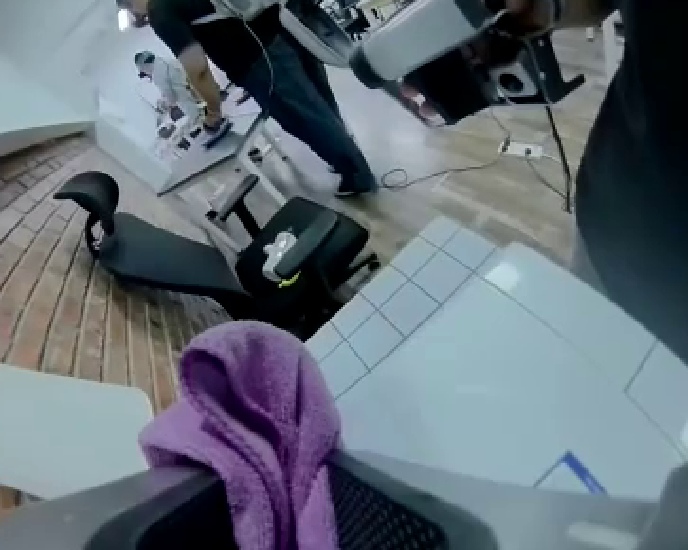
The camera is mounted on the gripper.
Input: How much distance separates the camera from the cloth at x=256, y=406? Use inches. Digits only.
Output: 3.3
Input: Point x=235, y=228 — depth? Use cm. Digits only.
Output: 209.9
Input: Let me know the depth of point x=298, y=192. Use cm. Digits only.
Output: 212.9
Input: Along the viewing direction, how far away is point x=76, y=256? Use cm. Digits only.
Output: 56.0
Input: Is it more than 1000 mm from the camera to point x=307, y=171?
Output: yes
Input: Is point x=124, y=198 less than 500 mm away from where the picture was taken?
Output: no
